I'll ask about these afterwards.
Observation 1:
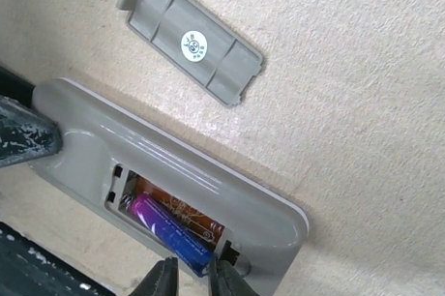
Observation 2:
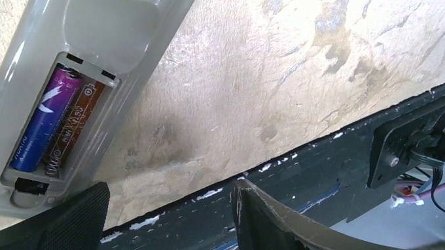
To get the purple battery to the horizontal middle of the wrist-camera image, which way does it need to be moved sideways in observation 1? right
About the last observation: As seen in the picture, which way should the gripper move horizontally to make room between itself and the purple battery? right
